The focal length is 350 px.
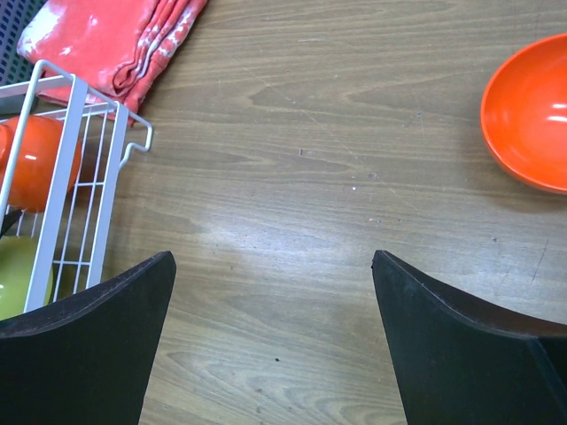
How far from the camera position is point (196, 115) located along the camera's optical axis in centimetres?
39.8

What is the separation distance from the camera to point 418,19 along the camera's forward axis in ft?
1.092

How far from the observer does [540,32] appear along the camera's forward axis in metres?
0.293

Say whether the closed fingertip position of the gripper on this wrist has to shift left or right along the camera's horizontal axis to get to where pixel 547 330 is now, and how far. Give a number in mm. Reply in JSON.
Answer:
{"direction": "right", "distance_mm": 54}

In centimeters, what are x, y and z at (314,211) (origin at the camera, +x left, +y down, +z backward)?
(-2.7, -0.3, -32.7)

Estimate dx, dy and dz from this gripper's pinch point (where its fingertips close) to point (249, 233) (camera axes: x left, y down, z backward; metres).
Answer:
(0.030, -0.001, -0.196)

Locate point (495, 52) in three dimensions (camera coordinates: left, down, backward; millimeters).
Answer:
(-184, -142, -302)

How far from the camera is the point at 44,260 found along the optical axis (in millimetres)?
288

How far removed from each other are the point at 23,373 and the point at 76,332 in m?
0.016

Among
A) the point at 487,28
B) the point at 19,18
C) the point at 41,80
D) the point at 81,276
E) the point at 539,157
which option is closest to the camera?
the point at 539,157

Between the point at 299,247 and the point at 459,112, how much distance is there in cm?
18.6

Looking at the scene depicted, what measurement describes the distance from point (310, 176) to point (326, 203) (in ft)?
0.104

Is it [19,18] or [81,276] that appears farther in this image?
[19,18]

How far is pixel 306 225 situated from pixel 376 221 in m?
0.065

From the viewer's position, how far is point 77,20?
0.441 metres

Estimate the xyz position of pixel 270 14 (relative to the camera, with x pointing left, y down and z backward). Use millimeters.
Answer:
(17, -228, -394)

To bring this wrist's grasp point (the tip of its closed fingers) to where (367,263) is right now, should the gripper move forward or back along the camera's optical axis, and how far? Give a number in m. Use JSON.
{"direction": "forward", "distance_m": 0.152}

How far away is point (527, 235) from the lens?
0.265 m

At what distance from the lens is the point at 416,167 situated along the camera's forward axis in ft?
0.997

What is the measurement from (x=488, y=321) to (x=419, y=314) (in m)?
0.026

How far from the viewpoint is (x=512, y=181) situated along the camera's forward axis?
0.907 feet

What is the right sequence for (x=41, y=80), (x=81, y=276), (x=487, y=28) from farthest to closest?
1. (x=81, y=276)
2. (x=41, y=80)
3. (x=487, y=28)

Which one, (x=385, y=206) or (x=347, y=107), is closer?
(x=385, y=206)

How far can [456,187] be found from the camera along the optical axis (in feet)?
0.950

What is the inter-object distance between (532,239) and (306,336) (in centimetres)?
19.7

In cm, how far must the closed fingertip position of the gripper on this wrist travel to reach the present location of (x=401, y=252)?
17.8

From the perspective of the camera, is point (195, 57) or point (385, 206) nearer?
point (385, 206)
